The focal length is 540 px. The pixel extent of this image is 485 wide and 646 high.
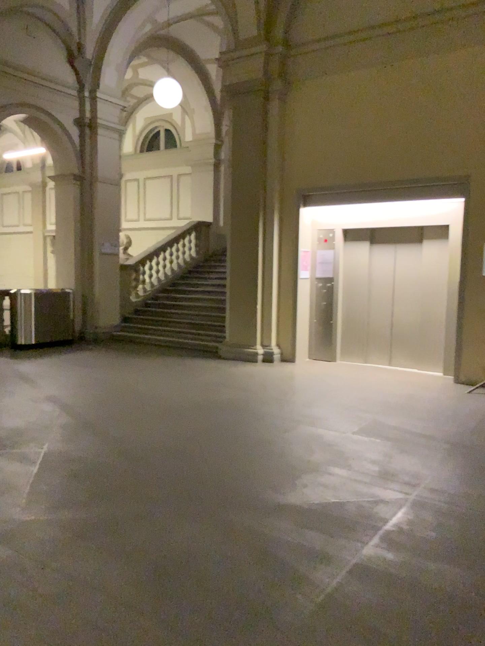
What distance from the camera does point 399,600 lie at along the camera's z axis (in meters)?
2.30

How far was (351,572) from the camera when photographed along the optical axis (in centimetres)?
250

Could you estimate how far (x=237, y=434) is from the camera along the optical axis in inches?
180

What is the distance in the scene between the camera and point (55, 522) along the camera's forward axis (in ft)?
9.59

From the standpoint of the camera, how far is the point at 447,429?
4.75 m

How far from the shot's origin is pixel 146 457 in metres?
3.96

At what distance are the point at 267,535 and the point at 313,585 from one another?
0.48 meters

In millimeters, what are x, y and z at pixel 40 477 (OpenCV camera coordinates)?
(-1324, 1061, 3549)

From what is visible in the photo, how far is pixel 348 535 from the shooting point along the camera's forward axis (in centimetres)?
286

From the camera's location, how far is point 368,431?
4.70 m

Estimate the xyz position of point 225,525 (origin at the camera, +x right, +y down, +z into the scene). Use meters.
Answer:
(-0.09, 1.14, 2.93)

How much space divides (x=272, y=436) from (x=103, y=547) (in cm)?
209

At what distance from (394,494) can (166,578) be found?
5.32 ft

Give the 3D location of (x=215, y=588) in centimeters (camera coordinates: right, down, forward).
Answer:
(-12, 119, 235)

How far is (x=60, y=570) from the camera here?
8.08ft
